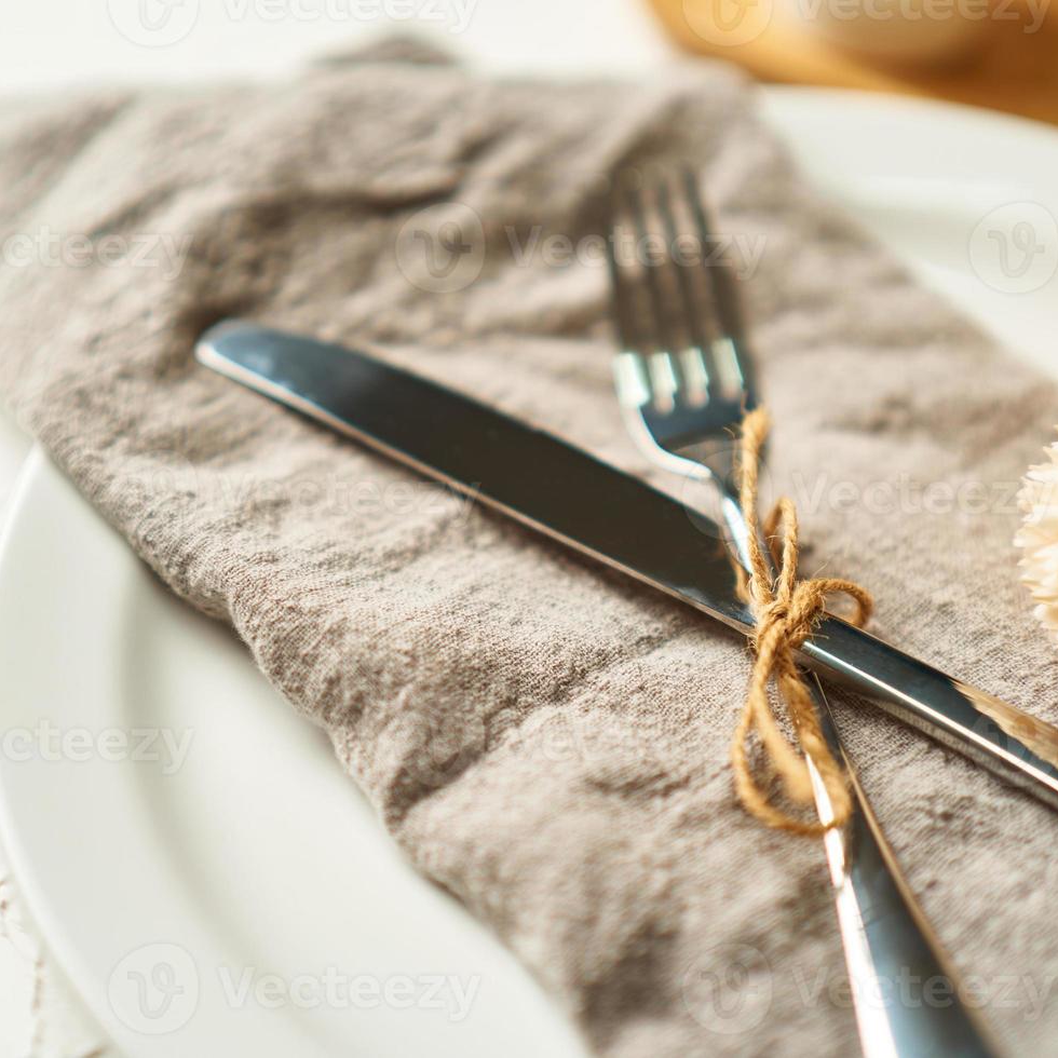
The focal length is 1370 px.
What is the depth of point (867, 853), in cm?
16.4
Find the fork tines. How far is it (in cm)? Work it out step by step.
Location: (674, 296)
Endpoints: (650, 176), (696, 405)
Apparent size = √((696 − 650)² + (405 − 176)²) = 234 px
Physical size ≈ 4.2 cm
Depth = focal length × physical size ÷ apparent size = 1370 × 4.2 ÷ 234 = 24.6 cm
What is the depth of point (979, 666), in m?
0.187
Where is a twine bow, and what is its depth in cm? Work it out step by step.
Location: (777, 659)
Endpoints: (764, 411), (796, 833)
Apparent size = √((796 − 764)² + (833 − 411)²) = 423 px
Physical size ≈ 5.5 cm
Depth = focal length × physical size ÷ apparent size = 1370 × 5.5 ÷ 423 = 17.8 cm
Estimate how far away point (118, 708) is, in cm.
18.8
